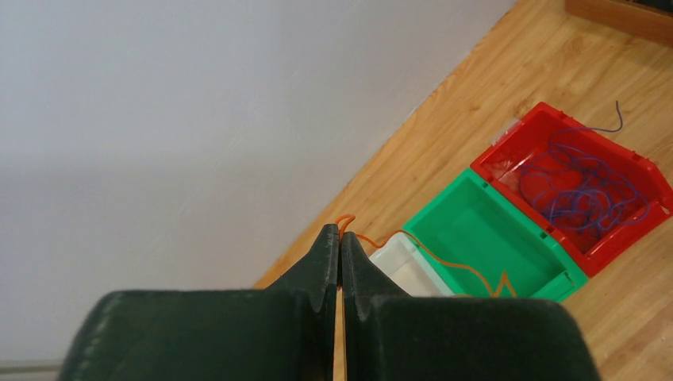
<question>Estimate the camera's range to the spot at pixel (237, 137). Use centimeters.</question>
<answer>Roughly 46 cm</answer>
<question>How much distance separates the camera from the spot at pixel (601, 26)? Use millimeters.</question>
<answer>Roughly 499 mm</answer>
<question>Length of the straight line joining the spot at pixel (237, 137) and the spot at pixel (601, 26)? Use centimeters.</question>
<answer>Roughly 55 cm</answer>
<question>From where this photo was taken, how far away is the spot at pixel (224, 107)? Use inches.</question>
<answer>Roughly 17 in</answer>
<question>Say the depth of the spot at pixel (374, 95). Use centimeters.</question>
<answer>Roughly 55 cm</answer>
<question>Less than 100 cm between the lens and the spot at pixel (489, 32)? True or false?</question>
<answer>True</answer>
